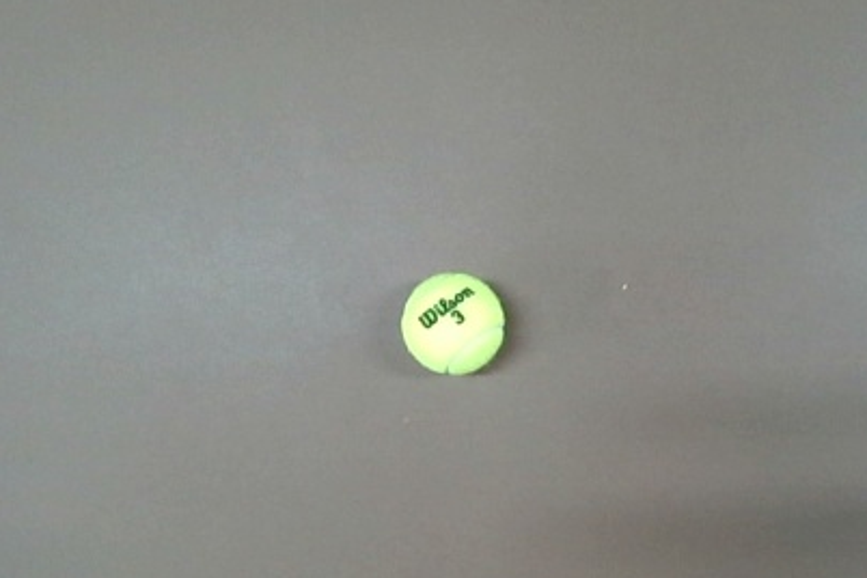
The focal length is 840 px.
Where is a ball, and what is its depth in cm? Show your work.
Location: (456, 315)
Edges: (452, 272), (452, 374)
Apparent size = 374 - 272 = 102 px
Actual size ≈ 6.6 cm
Depth = focal length · actual size / apparent size = 840 · 6.6 / 102 = 54.4 cm
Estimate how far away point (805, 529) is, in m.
0.609
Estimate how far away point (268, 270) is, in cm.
59.4
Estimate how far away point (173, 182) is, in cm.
58.9
